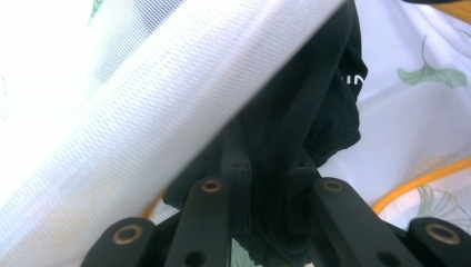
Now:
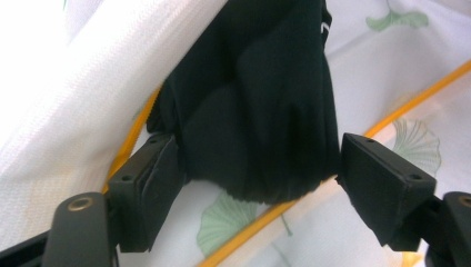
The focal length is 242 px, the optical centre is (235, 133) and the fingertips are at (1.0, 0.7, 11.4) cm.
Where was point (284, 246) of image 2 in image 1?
out of view
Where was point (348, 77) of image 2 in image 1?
[375, 130]
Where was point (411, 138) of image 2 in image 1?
[437, 210]
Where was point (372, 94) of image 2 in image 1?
[398, 152]
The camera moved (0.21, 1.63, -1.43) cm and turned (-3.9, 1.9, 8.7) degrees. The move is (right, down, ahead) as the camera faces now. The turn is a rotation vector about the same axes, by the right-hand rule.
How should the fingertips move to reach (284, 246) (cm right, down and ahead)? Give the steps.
Same point in image 1: out of view, so can't triangulate
Depth: about 14.5 cm
Right of the camera = (x - centre x) * depth / focal length = (284 - 235) * 14.5 / 242 = 2.9 cm
Down from the camera = (y - centre y) * depth / focal length = (246 - 133) * 14.5 / 242 = 6.8 cm
Offset = (right, down, depth) - fingertips = (2.9, 6.8, 14.5) - (1.0, 0.7, 11.4) = (1.9, 6.1, 3.1) cm
Is that point where the fingertips would close? no
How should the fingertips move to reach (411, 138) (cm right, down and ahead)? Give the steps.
Same point in image 1: (437, 210)
Lens distortion: small
Corrected for the turn = (437, 210) rotated by (3.9, -1.9, -8.7) degrees = (429, 161)
Parallax in y = 161 - 138 = 23 px
Pixels from centre = 161 - 133 = 28 px
Depth = (focal length * move down - pixels from centre * move ahead) / parallax = (242 * 1.63 - 28 * (-1.43)) / 23 = (394.46 - (-40.04)) / 23 = 434.5 / 23 = 18.9 cm
Right of the camera: about 13.9 cm
Down from the camera: about 0.4 cm
Offset = (right, down, depth) - fingertips = (13.9, 0.4, 18.9) - (1.0, 0.7, 11.4) = (12.9, -0.3, 7.5) cm
Is that point where the fingertips would close? no
